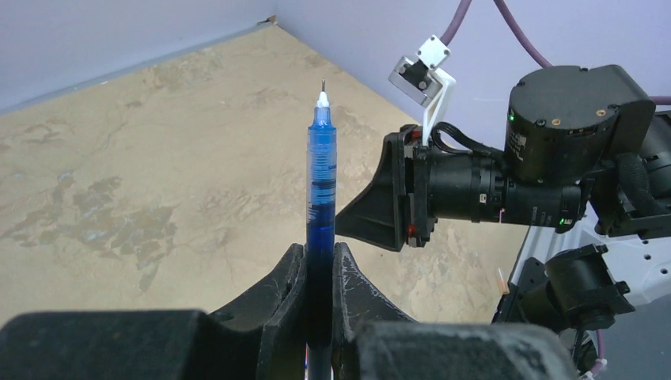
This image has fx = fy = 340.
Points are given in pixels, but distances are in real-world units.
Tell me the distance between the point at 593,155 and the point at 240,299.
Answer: Somewhere around 217 millimeters.
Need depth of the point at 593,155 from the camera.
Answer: Estimated at 201 millimeters.
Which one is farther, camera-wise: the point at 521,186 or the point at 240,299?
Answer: It would be the point at 521,186.
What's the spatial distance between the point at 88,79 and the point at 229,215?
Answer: Just about 349 millimeters.
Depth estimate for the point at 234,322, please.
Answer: Its depth is about 65 millimeters.
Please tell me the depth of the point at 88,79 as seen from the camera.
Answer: Roughly 551 millimeters.
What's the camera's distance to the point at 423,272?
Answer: Around 501 millimeters.
